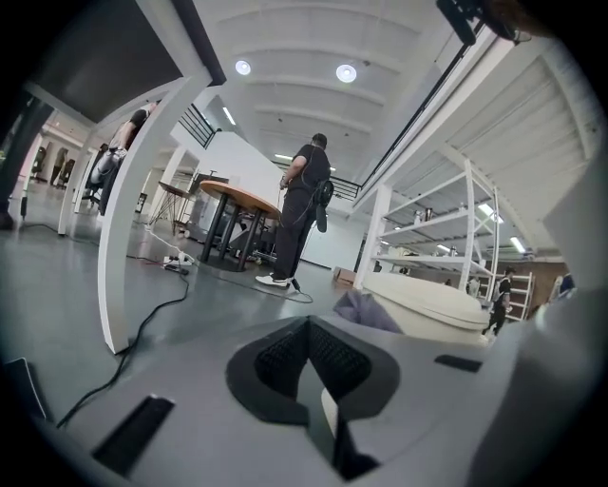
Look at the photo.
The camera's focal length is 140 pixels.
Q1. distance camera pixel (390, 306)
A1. The distance between the lens and pixel (390, 306) is 0.228 meters.

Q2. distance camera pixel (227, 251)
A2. The distance between the lens and pixel (227, 251) is 2.171 meters.

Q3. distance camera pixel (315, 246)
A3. The distance between the lens and pixel (315, 246) is 6.122 meters.

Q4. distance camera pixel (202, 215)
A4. The distance between the lens and pixel (202, 215) is 2.130 meters.

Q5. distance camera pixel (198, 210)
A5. The distance between the lens and pixel (198, 210) is 2.147 meters.

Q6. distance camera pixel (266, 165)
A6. The distance between the lens and pixel (266, 165) is 3.857 meters.

